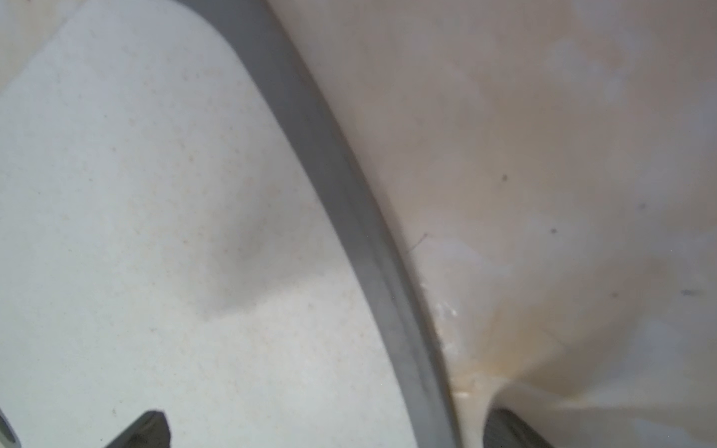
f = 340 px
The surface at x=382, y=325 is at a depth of 9.7 cm.
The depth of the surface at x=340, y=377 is 11.0 cm.
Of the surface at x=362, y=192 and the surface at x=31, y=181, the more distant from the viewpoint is the surface at x=31, y=181.
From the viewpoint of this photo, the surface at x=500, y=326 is 8.8 cm away.
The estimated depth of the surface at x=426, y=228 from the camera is 8.4 cm.
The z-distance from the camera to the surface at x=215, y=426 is 14.2 cm.
